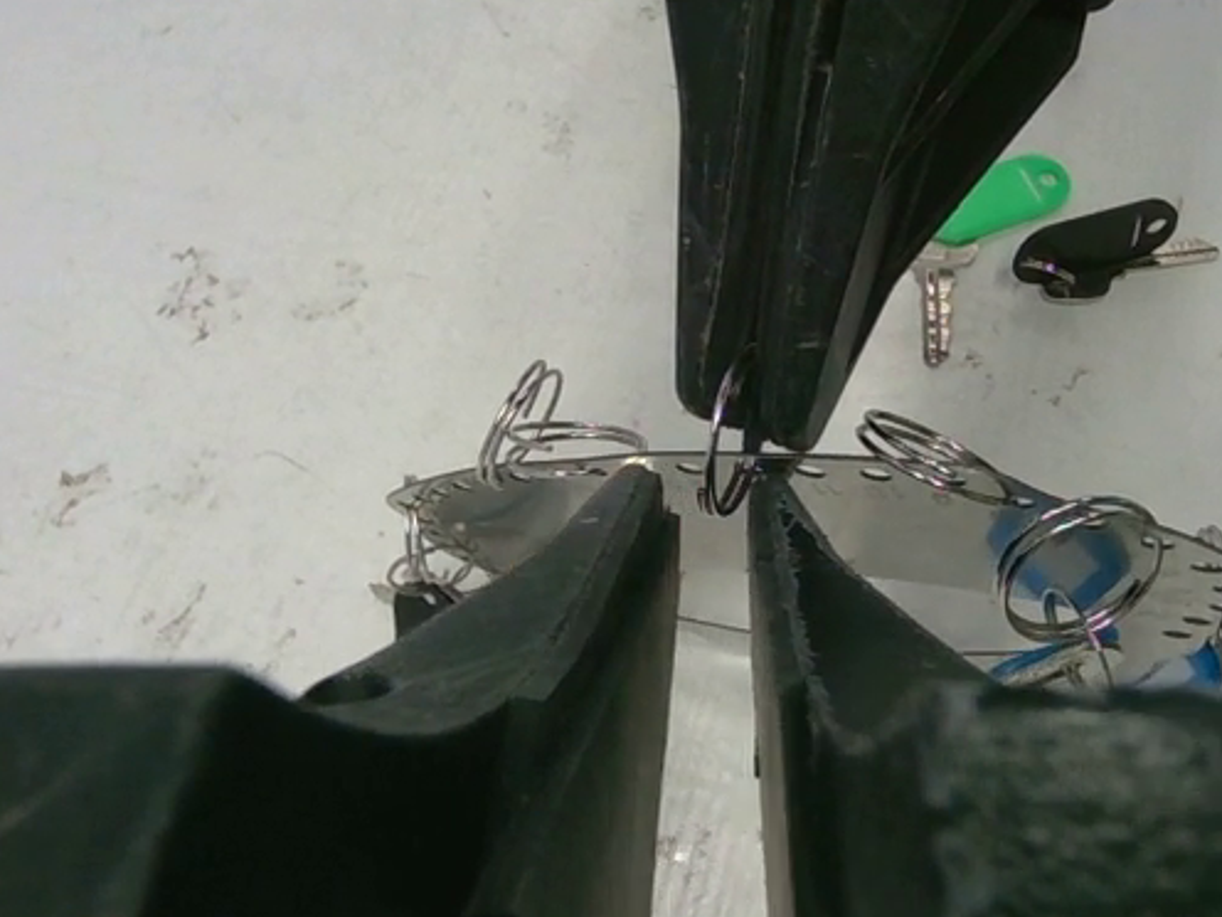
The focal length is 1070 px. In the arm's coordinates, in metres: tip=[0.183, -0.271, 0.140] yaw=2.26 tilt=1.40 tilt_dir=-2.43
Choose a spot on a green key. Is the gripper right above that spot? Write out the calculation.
Green key: at (1026, 186)
Where the gripper would land: (771, 699)
Gap right in the image ≈ 0.078 m
Gap up in the image ≈ 0.150 m
Image right, in the arm's axes = (cos(yaw), sin(yaw)) = (cos(2.26), sin(2.26)) = (-0.636, 0.772)
Image up, in the arm's axes = (-sin(yaw), cos(yaw)) = (-0.772, -0.636)
Move = gap right × image right + gap up × image up = 0.078 × (-0.636, 0.772) + 0.150 × (-0.772, -0.636) = (-0.165, -0.035) m
Target = tip + move = (0.183, -0.271) + (-0.165, -0.035) = (0.018, -0.306) m
Length of the move = √((-0.165)² + (-0.035)²) = 0.169 m
Lined up (within 0.02 m)? 0.169 ≥ 0.02, so no
